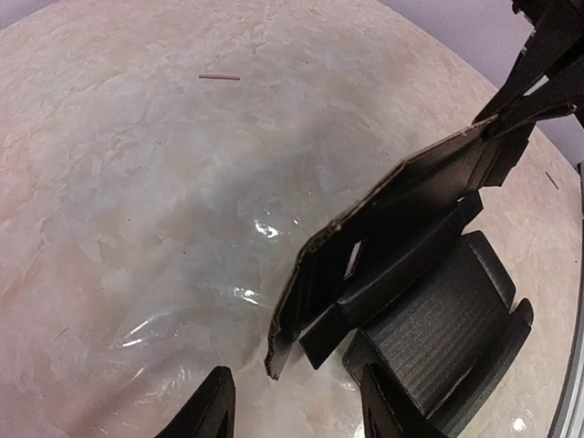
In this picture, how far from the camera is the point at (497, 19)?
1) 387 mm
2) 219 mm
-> 1)
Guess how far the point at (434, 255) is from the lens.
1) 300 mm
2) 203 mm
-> 2)
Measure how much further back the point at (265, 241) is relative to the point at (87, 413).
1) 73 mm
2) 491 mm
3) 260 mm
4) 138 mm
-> 1)
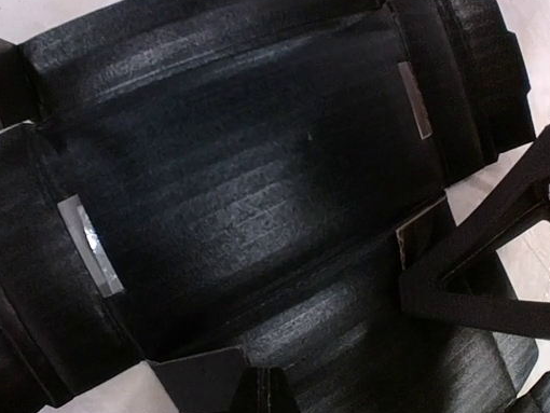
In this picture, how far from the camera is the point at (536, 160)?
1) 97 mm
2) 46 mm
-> 1)
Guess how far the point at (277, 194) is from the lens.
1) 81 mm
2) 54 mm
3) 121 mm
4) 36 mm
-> 3)
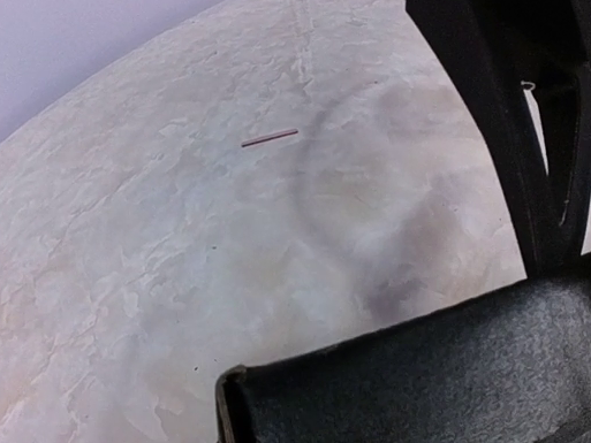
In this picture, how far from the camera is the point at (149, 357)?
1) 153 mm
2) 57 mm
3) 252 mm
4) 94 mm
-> 1)
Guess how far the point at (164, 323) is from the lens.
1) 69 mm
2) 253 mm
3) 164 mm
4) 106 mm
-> 3)
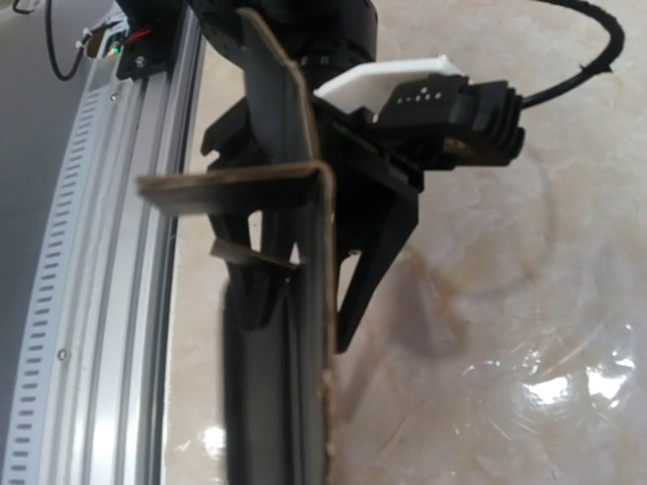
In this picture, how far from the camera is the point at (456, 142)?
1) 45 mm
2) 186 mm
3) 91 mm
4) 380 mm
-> 2)
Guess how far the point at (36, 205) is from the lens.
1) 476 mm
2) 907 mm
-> 1)
